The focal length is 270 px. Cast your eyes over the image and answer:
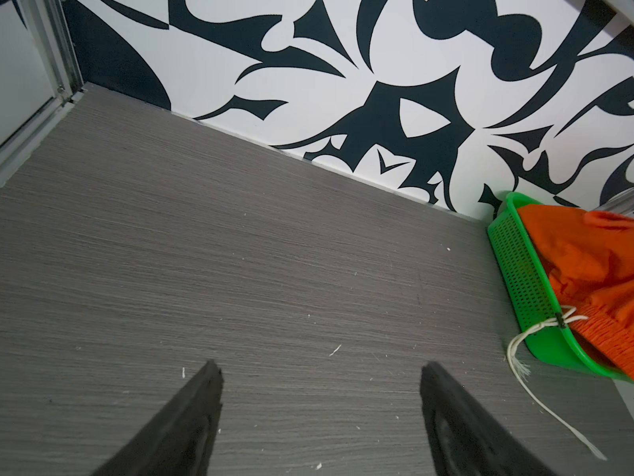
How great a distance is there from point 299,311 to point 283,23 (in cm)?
39.8

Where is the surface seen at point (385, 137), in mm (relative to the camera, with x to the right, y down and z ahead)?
(141, -194, 541)

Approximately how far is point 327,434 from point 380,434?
0.243 feet

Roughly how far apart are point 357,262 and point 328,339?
0.459 feet

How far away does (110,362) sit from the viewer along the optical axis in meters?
0.275

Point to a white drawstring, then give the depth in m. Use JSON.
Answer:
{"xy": [518, 367], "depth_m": 0.493}

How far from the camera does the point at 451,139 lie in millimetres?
543

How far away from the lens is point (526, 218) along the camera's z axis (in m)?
0.566

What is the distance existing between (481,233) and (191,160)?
0.671m

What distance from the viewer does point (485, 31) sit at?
395 millimetres

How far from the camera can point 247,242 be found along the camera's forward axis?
40.2 centimetres

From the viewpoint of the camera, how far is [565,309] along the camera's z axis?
1.527ft

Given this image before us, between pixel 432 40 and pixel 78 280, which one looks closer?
pixel 78 280

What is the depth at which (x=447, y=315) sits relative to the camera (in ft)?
1.597

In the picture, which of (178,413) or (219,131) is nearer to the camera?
(178,413)

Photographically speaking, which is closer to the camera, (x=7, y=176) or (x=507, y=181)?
(x=7, y=176)

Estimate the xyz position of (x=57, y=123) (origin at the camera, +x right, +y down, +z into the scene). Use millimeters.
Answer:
(-372, -154, 378)

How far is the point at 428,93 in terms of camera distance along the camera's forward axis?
47.2 centimetres
